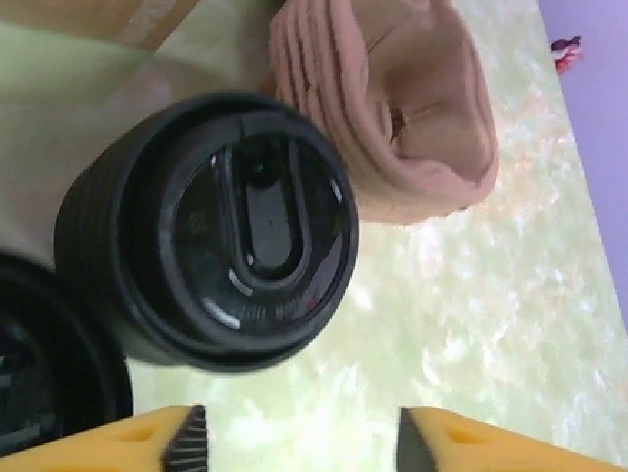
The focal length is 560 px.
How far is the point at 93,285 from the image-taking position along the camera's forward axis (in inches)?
6.42

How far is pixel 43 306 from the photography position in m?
0.160

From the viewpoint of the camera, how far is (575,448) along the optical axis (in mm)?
398

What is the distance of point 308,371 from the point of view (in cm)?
25.8

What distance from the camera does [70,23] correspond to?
205 millimetres

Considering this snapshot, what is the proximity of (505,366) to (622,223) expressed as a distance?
0.293m

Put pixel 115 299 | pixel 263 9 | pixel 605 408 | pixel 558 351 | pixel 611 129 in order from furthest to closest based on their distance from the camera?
pixel 611 129
pixel 605 408
pixel 558 351
pixel 263 9
pixel 115 299

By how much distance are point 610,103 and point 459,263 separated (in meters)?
0.338

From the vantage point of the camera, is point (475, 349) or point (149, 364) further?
point (475, 349)

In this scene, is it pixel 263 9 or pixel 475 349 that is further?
pixel 475 349

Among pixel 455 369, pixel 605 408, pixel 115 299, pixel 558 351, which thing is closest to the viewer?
pixel 115 299

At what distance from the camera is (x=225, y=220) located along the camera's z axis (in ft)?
0.522

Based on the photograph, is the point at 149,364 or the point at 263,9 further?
the point at 263,9

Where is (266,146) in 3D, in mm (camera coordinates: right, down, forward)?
(-14, -26, 164)

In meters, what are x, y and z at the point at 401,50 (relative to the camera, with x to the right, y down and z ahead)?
(0.042, -0.089, 0.269)

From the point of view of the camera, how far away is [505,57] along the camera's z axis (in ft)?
1.553

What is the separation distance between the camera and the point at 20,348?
16.5cm

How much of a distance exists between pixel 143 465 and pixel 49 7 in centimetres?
18.1

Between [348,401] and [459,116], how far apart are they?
0.144 m

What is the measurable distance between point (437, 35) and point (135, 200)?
0.182 metres

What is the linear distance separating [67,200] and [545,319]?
13.53 inches

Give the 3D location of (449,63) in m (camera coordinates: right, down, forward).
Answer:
(0.065, -0.083, 0.270)

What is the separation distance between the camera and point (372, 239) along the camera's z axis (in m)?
0.308
